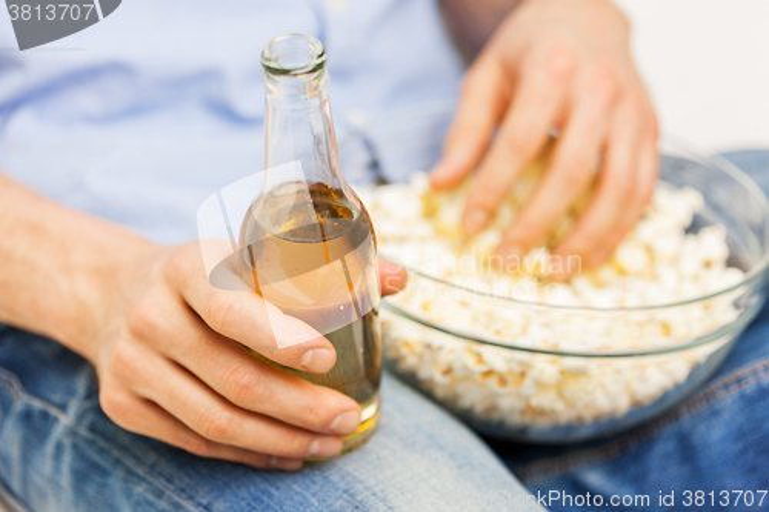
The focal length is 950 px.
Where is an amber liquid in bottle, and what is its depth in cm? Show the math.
Location: (320, 280)
Endpoints: (283, 185), (372, 431)
Size in pixels = sqrt((372 - 283)**2 + (431 - 185)**2) = 262 px
Actual size ~ 11.8 cm
Depth = focal length * actual size / size in pixels = 950 * 11.8 / 262 = 42.8 cm
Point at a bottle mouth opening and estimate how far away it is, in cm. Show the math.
Location: (294, 56)
Endpoints: (262, 57), (325, 53)
Size in pixels = sqrt((325 - 262)**2 + (57 - 53)**2) = 63 px
Actual size ~ 2.6 cm
Depth = focal length * actual size / size in pixels = 950 * 2.6 / 63 = 39.2 cm
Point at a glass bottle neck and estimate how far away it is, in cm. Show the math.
Location: (300, 109)
Endpoints: (288, 36), (311, 183)
Size in pixels = sqrt((311 - 288)**2 + (183 - 36)**2) = 149 px
Actual size ~ 6.4 cm
Depth = focal length * actual size / size in pixels = 950 * 6.4 / 149 = 40.8 cm
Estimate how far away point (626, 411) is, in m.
0.57
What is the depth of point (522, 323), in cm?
52.8
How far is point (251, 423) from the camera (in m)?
0.46
